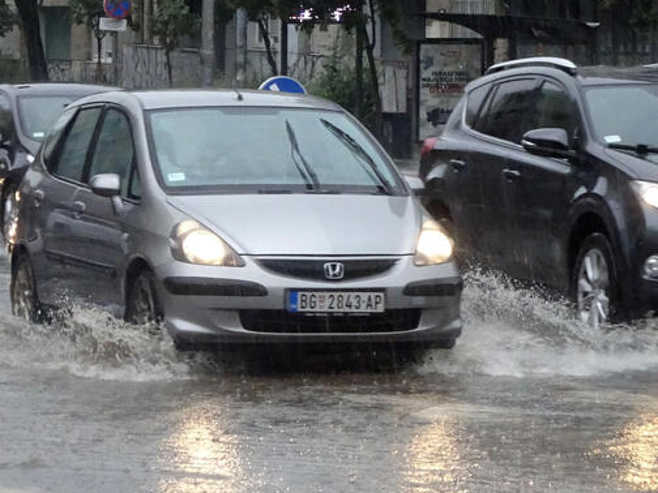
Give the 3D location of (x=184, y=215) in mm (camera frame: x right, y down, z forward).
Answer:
(-703, -149, 12230)

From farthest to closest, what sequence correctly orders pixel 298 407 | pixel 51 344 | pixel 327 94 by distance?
1. pixel 327 94
2. pixel 51 344
3. pixel 298 407

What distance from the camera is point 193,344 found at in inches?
470

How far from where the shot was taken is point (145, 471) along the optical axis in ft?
29.9

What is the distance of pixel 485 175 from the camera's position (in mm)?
15355

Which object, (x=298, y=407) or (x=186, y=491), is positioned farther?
(x=298, y=407)

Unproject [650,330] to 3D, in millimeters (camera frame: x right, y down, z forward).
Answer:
(1716, 449, 13355)

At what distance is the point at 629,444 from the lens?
9.84 m

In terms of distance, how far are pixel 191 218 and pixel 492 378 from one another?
65.2 inches

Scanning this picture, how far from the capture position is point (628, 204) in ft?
44.0

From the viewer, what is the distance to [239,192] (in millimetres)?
12613

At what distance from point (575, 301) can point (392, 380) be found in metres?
2.32

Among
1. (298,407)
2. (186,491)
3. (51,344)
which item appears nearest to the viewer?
(186,491)

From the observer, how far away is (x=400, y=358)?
12.7 metres

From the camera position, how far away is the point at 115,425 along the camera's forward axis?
33.8 feet

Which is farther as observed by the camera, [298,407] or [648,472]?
[298,407]

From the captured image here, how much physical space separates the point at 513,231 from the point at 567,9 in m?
28.2

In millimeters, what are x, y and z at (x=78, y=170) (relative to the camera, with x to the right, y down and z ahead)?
(-1379, -421, 13859)

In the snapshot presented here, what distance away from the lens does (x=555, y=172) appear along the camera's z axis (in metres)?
14.4

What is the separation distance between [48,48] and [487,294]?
195ft

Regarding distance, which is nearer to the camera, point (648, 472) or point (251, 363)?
point (648, 472)

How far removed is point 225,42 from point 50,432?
160ft

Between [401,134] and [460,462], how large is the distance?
3490 cm
